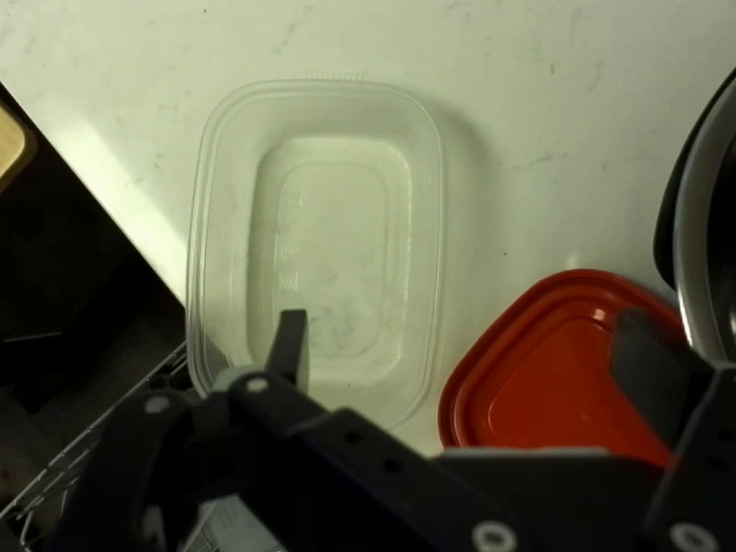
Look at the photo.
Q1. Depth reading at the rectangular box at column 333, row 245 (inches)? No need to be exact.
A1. Roughly 15 inches.

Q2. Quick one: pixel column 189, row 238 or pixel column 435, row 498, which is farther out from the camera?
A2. Pixel column 189, row 238.

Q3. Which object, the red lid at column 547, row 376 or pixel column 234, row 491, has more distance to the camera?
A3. The red lid at column 547, row 376.

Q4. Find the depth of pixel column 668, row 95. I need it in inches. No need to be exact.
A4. Roughly 15 inches.

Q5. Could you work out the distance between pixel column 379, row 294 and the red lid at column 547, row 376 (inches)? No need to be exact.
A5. Roughly 5 inches.

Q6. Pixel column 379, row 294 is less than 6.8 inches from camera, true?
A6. No.

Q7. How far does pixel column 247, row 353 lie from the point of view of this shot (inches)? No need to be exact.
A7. Roughly 15 inches.

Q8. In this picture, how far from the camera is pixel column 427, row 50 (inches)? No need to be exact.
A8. Roughly 15 inches.

